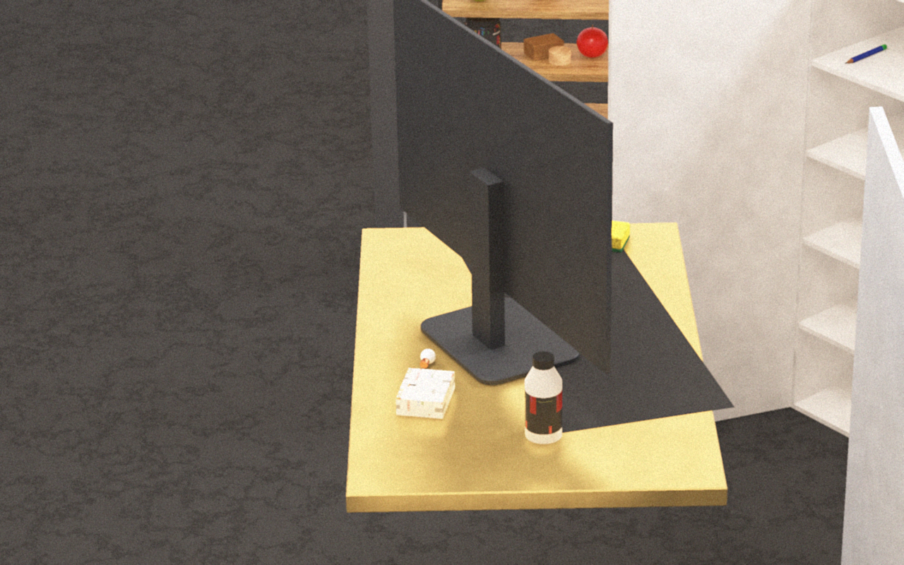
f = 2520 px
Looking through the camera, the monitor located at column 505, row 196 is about 3.6 m away.
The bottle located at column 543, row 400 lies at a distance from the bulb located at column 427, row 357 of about 0.3 m.
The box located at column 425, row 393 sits 3.6 m from the camera.
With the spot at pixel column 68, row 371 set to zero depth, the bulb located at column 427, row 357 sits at -1.5 m.
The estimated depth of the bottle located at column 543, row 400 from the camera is 3.5 m.
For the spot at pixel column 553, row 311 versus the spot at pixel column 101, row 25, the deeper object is the spot at pixel column 101, row 25.
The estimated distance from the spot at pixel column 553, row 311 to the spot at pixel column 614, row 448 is 0.2 m.
